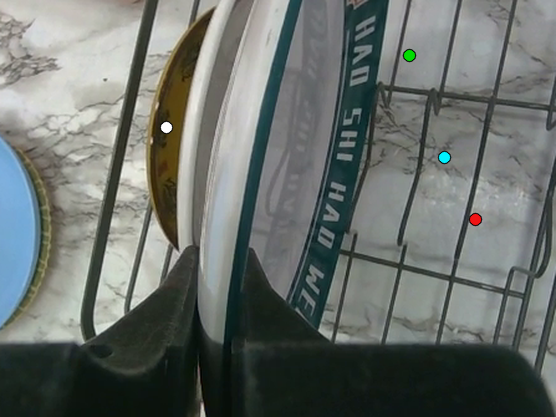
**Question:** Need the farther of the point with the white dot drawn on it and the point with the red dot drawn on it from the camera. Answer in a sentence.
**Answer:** Of the point with the white dot drawn on it and the point with the red dot drawn on it, the one with the larger depth is the point with the red dot drawn on it.

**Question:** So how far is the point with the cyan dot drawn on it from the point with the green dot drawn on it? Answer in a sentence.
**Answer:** In the real scene, the point with the cyan dot drawn on it and the point with the green dot drawn on it are separated by 73mm, point to point.

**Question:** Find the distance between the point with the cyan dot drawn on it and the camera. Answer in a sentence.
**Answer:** Relative to the camera, the point with the cyan dot drawn on it sits at a depth of 325mm.

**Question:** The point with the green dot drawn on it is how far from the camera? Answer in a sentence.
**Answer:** The distance from the camera to the point with the green dot drawn on it is 333mm.

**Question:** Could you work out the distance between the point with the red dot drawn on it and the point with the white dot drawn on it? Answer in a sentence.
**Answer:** The distance of the point with the red dot drawn on it from the point with the white dot drawn on it is about 204mm.

